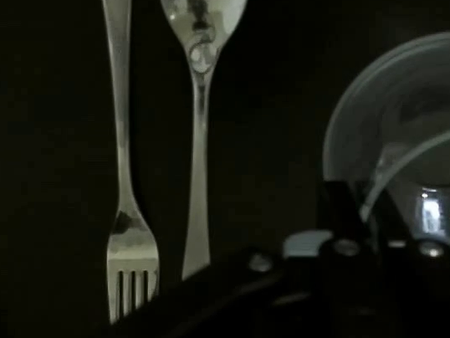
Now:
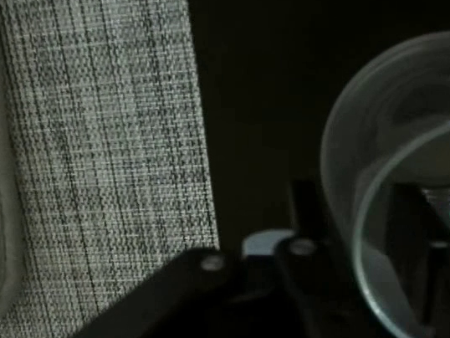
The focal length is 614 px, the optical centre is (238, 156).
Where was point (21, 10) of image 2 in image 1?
out of view
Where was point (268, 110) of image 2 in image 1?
out of view
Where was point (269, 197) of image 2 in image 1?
out of view
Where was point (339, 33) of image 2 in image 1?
out of view
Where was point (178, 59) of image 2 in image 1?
out of view
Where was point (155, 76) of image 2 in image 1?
out of view
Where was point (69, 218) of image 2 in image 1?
out of view
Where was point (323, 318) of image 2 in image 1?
on the gripper
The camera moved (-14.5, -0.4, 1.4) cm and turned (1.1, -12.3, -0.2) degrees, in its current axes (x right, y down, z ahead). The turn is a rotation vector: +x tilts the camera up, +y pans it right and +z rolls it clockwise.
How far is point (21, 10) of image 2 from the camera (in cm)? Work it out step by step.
In image 1: out of view, so can't triangulate
Estimated depth ≈ 26.4 cm
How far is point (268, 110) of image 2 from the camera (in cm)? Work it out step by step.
In image 1: out of view, so can't triangulate
Estimated depth ≈ 26.0 cm
